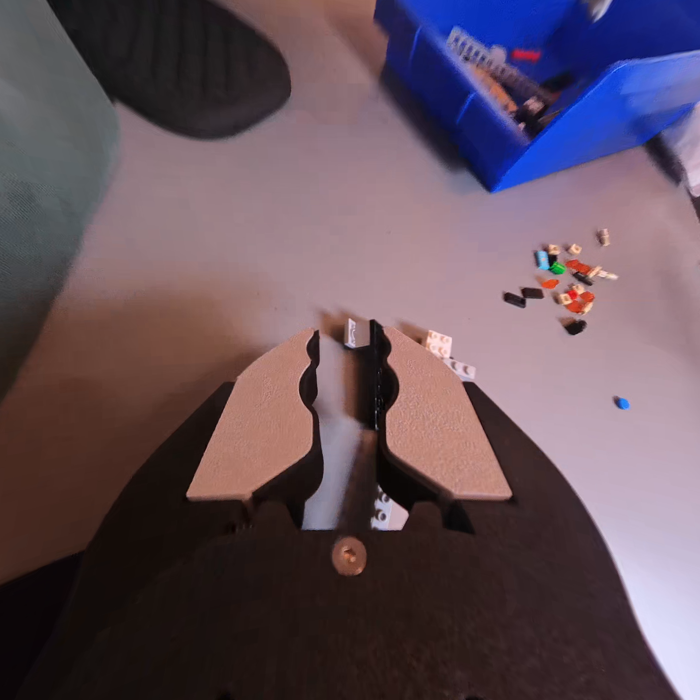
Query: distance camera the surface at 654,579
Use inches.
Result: 7.0 inches
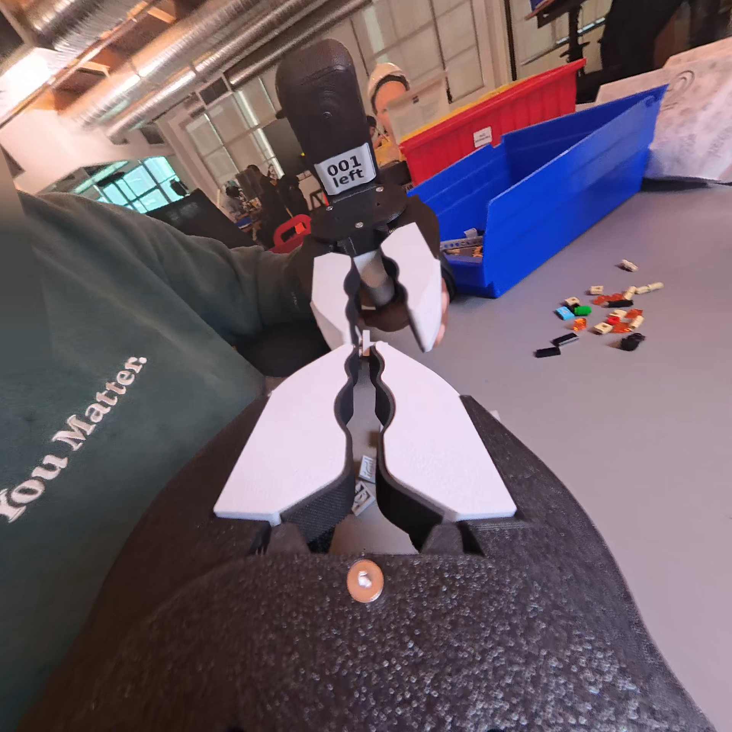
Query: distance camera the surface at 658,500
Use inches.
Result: 5.9 inches
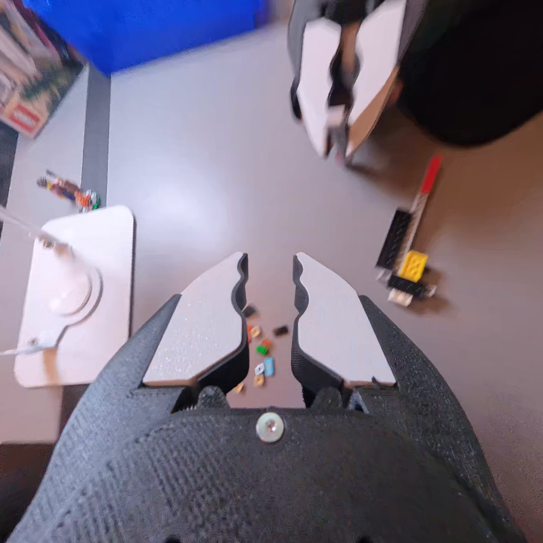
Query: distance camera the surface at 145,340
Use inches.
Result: 2.9 inches
